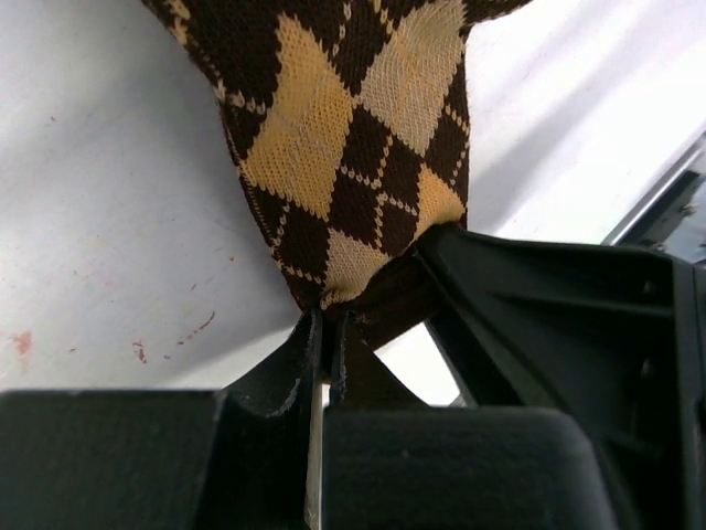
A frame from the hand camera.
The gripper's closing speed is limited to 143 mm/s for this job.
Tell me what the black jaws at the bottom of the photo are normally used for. They are normally used for gripping and holding objects.
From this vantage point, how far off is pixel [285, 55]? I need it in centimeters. 9.2
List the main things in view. A patterned brown and tan knitted item, black gripper fingers and a white surface with reddish marks are in view.
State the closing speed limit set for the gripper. 143 mm/s
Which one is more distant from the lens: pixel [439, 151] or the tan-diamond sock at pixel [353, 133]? pixel [439, 151]
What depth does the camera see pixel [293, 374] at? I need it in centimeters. 8.8
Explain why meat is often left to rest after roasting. Resting lets the juices settle back through the meat, so fewer run out when it is cut.
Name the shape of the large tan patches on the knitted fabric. Diamonds
